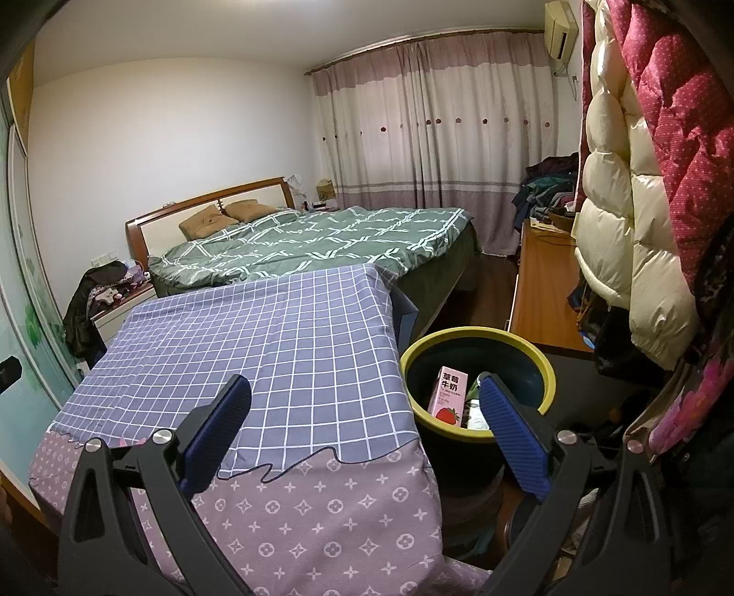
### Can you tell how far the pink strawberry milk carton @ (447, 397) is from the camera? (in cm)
40.4 cm

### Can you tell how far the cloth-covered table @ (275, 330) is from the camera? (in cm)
44.4 cm

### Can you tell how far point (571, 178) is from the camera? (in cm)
159.8 cm

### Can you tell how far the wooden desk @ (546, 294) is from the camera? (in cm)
78.6 cm

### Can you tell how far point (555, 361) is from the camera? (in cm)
55.9 cm

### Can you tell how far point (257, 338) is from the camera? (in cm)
43.1 cm

